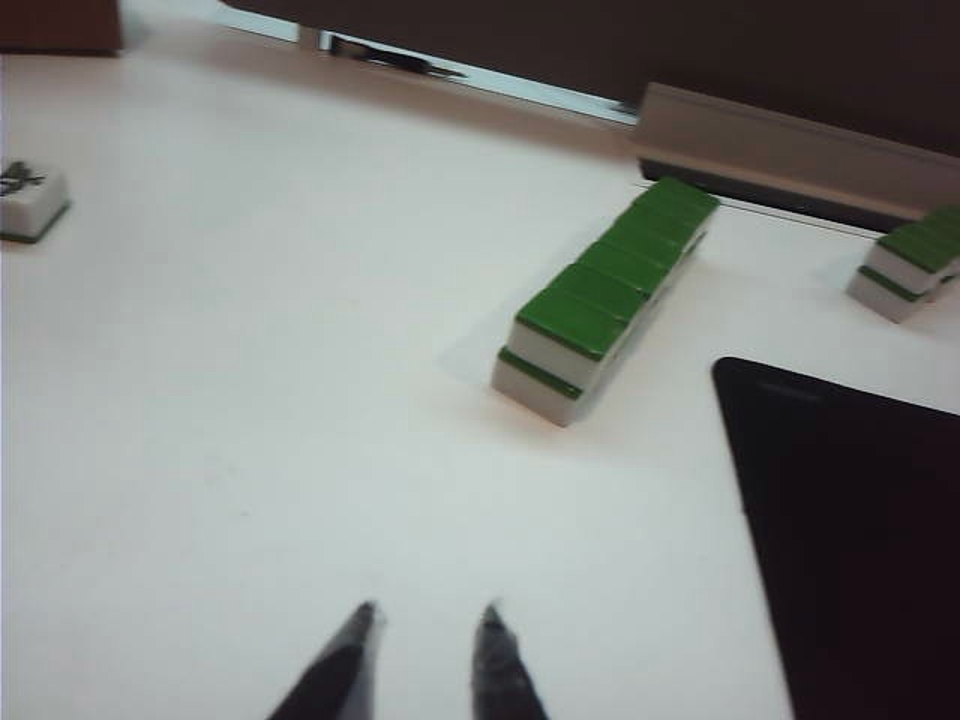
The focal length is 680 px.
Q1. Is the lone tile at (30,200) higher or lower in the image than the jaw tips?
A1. Higher

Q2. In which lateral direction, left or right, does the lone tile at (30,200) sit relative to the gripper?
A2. left

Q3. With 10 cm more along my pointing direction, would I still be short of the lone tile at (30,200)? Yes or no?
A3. Yes

